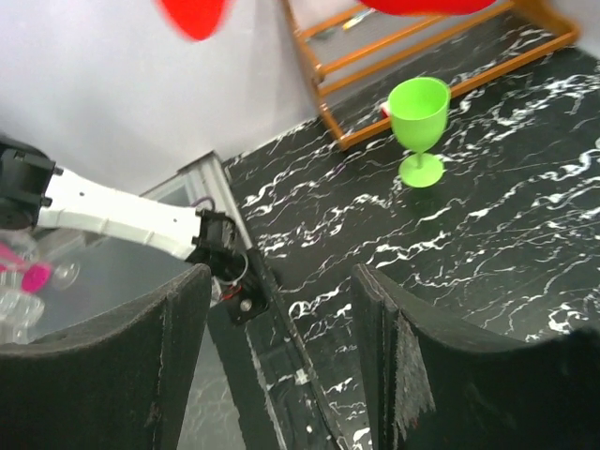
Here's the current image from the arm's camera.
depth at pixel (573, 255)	20 in
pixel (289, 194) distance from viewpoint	28 in
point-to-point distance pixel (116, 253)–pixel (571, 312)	32 in
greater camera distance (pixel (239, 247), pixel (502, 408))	pixel (239, 247)
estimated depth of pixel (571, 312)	19 in
